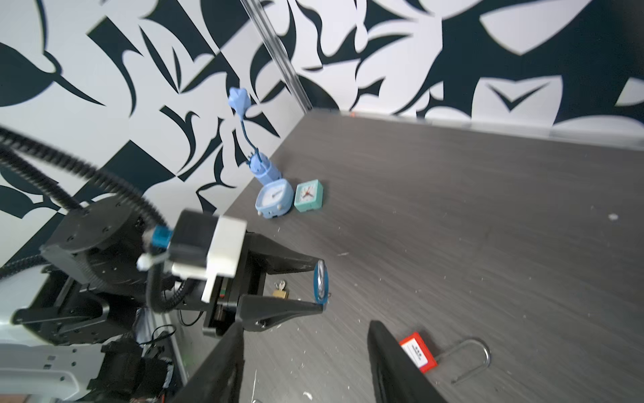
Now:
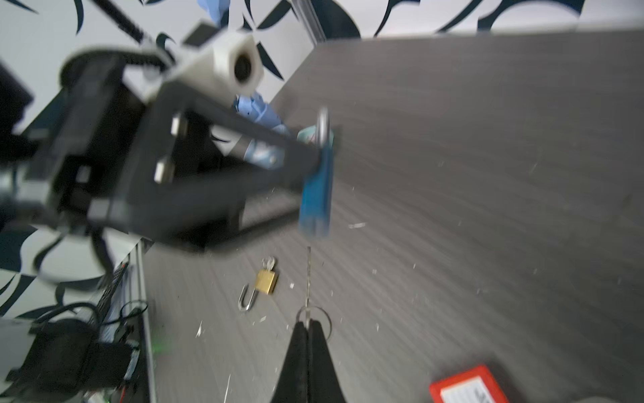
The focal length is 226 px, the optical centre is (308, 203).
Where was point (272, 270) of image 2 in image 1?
[283, 290]
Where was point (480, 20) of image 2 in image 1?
[417, 112]
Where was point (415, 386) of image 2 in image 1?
hidden
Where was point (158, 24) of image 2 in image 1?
[189, 105]
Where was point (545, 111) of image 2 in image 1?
[451, 180]
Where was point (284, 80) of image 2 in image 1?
[281, 138]
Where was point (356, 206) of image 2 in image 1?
[342, 240]
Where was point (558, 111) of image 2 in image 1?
[457, 180]
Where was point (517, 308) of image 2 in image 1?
[435, 299]
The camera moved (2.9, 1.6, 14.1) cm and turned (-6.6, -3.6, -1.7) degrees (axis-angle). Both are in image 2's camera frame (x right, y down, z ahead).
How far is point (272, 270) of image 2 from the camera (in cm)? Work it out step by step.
Match in image 1: (283, 290)
Lens distortion: small
Corrected for the turn = (283, 290) rotated by (6.6, 3.6, 1.7) degrees = (296, 260)
Parallax in x = 296 − 272 = 24 px
Pixels from centre = 296 − 308 = -12 px
Depth = (focal length × move right − pixels from centre × move ahead) / parallax = (226 × 2.9 − (-12) × 14.1) / 24 = (655.4 − (-169.2)) / 24 = 824.6 / 24 = 34.4 cm
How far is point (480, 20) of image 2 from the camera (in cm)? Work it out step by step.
Match in image 1: (417, 112)
Lens distortion: small, but non-square pixels can throw off triangulation
Depth ≈ 36.9 cm
